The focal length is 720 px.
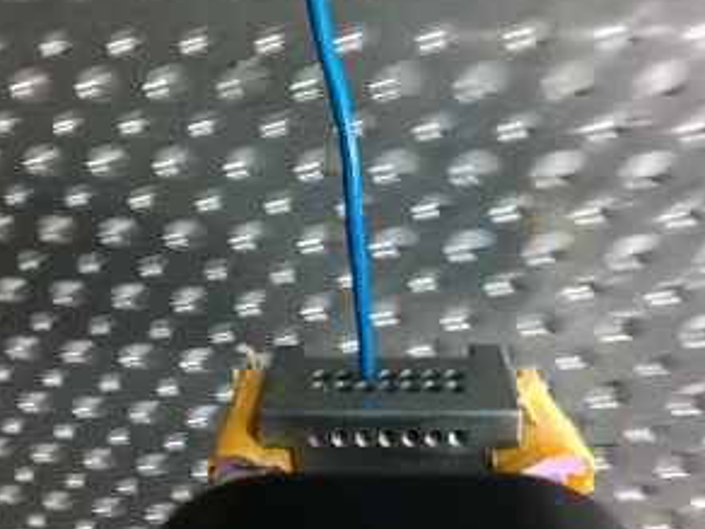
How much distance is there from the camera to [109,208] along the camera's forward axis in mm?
208

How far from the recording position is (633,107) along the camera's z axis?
0.165 m

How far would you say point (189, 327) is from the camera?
8.54 inches

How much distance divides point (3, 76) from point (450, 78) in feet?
0.393

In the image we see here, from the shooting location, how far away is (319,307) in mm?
204

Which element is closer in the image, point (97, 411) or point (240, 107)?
point (240, 107)

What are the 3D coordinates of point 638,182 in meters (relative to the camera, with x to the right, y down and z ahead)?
(0.067, -0.019, 0.171)

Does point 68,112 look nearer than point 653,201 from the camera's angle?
No

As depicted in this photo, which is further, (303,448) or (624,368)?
(624,368)

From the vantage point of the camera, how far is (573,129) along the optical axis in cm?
17.0

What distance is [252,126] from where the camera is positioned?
0.620 feet

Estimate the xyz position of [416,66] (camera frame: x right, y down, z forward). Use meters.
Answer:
(0.015, -0.047, 0.174)

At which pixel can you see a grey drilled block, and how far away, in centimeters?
(392, 407), 11.0 centimeters

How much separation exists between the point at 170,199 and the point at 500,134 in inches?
3.58

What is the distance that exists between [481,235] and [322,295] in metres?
0.048

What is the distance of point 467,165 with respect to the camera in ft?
0.588

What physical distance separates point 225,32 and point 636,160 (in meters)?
0.103

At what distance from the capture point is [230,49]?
18.3 centimetres
